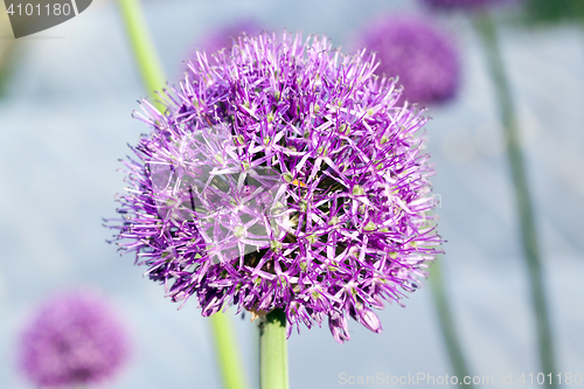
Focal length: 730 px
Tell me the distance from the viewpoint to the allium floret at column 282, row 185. Roughly 0.260 m
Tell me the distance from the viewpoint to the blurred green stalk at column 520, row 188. Roughly 0.466 m
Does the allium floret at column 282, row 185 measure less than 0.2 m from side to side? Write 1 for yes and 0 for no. 1
